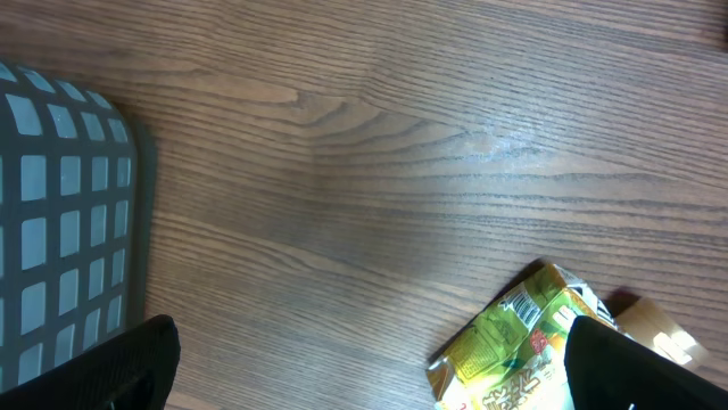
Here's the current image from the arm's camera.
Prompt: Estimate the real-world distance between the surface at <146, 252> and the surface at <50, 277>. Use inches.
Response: Best guess: 4.5 inches.

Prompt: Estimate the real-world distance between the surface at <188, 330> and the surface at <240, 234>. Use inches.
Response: Best guess: 4.1 inches.

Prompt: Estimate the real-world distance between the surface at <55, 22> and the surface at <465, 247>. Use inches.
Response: Best guess: 15.3 inches.

